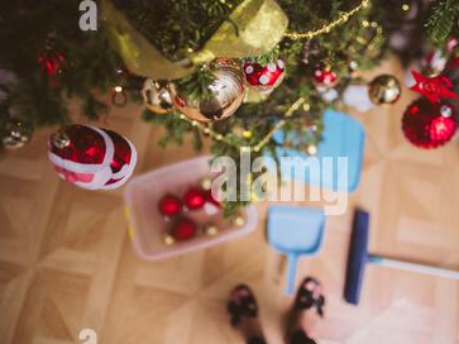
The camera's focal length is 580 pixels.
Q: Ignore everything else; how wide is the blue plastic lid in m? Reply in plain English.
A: 0.32 meters, roughly.
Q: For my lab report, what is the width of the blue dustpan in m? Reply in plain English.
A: I'd put it at 0.18 meters.
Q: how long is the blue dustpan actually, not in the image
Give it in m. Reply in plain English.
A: I'd guess 0.29 meters.
